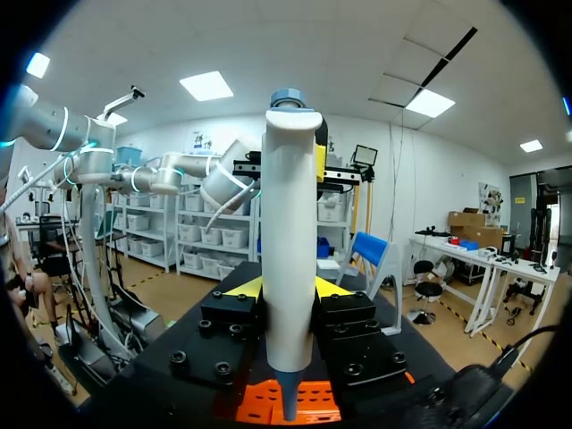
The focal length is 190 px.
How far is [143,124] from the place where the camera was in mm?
2756

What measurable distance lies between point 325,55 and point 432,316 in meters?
2.97

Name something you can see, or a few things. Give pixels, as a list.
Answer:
- pipette [289,223]

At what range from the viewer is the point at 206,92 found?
205.8cm

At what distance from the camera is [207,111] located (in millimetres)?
2667

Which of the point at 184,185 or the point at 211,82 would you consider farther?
the point at 184,185

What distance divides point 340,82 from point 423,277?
2.63 metres

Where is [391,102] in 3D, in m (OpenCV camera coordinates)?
(1.426, -1.491, 2.050)

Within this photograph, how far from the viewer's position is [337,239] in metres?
2.69

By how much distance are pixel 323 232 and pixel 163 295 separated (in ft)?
7.61

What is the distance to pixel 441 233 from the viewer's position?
6.091 ft

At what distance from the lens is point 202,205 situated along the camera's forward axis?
241.2 cm

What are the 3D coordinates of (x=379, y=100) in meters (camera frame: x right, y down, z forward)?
(1.239, -1.501, 2.088)

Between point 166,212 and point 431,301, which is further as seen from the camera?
point 166,212

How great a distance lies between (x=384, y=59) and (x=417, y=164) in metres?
1.98

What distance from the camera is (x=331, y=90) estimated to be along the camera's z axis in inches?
81.54

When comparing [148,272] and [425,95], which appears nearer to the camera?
[425,95]

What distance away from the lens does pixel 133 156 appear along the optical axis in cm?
253.2
